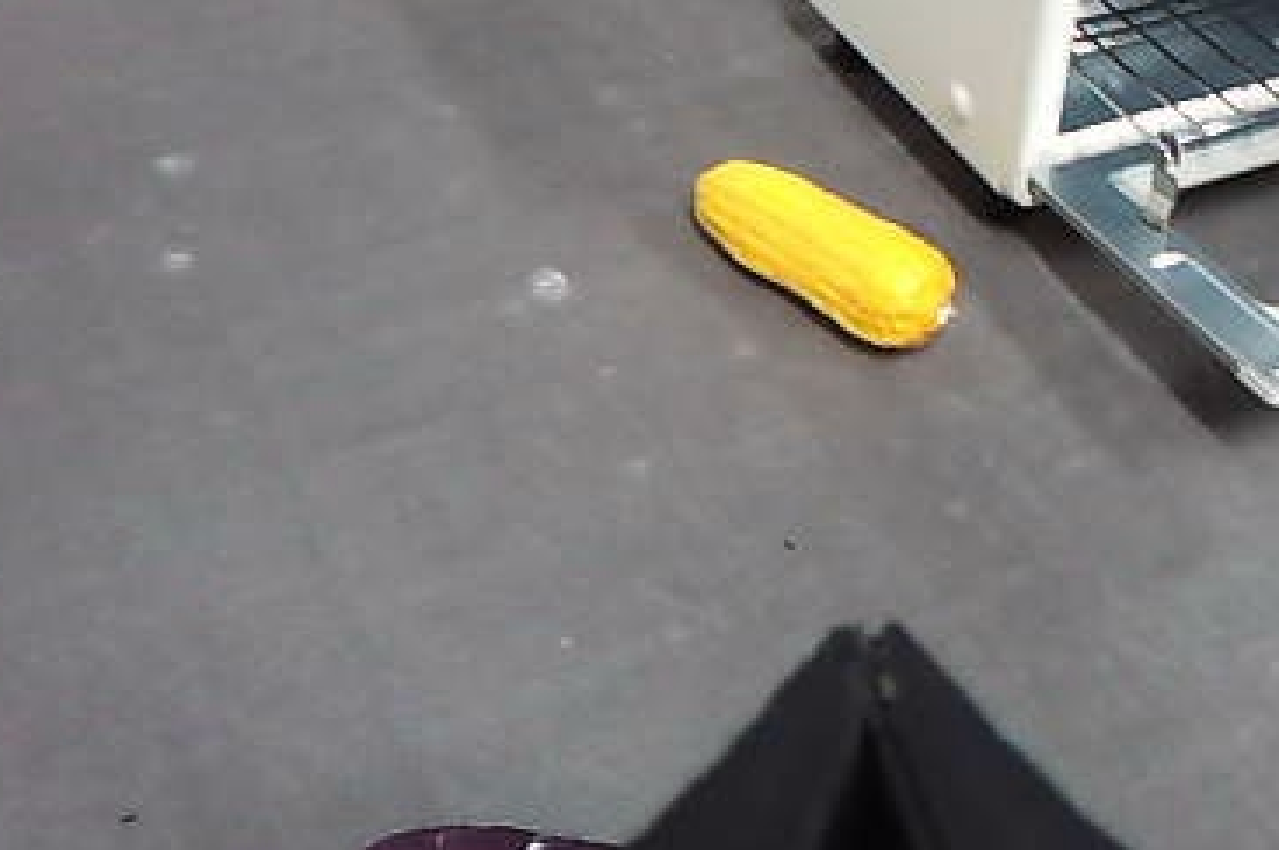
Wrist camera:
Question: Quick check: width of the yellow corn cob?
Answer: 4.2 centimeters

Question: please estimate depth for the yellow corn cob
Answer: 61.8 centimeters

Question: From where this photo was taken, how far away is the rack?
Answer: 81.6 centimeters

